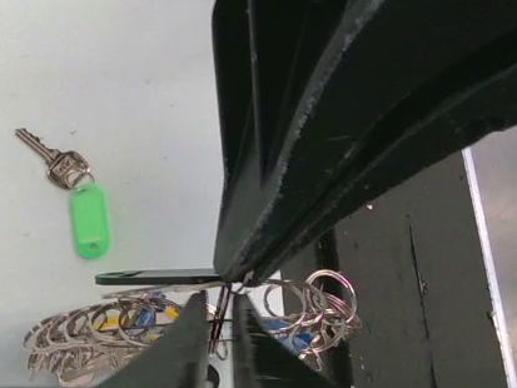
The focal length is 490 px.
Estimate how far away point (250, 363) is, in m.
0.089
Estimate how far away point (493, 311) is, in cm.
35.8
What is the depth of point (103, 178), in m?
0.322
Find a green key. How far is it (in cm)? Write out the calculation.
Pixel: (89, 204)
Endpoints: (86, 184), (94, 258)
Span in pixels = sqrt((94 - 86)^2 + (258 - 184)^2) = 74 px
Real span: about 4.8 cm
Depth = focal length * real span / span in pixels = 490 * 4.8 / 74 = 31.8 cm
